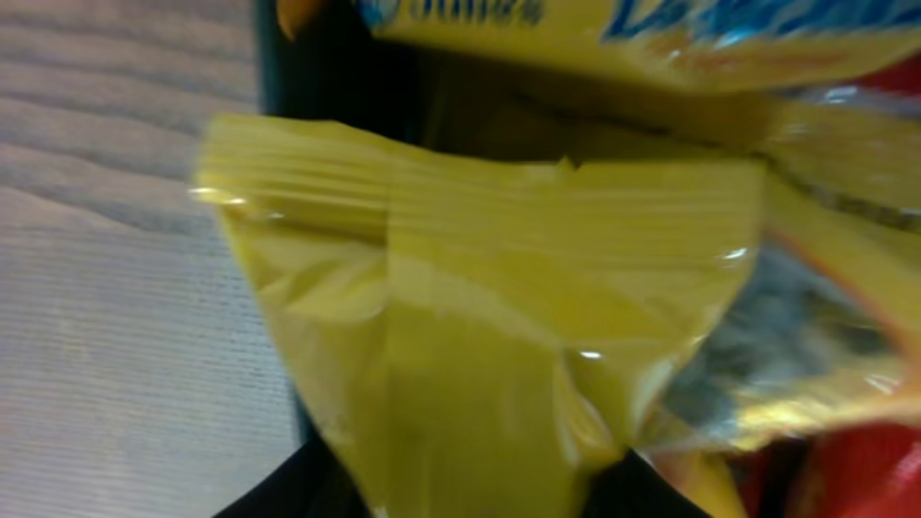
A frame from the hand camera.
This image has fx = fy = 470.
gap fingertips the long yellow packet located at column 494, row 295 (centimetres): 4.8
